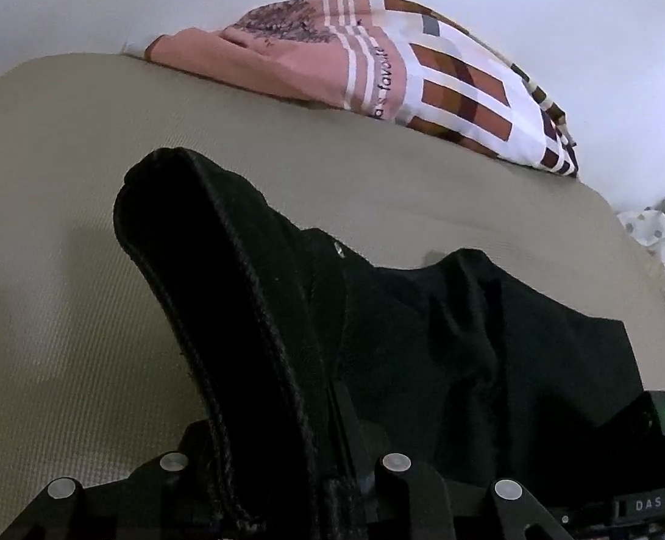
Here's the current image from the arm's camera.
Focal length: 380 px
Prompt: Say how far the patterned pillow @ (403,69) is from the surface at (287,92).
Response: 152 mm.

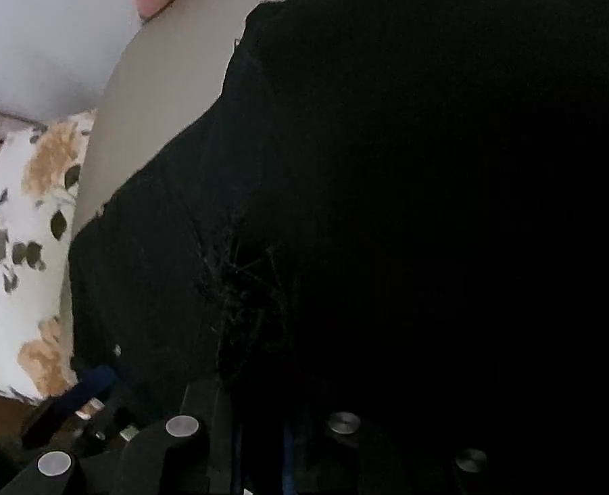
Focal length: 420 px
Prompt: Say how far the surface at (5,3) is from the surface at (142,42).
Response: 355 mm.

